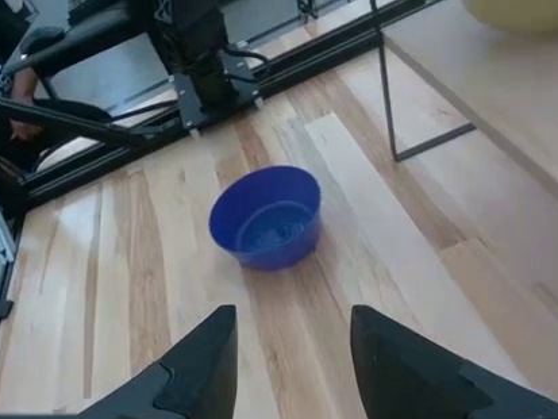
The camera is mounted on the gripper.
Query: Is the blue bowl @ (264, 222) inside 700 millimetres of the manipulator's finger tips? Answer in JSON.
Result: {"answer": true}
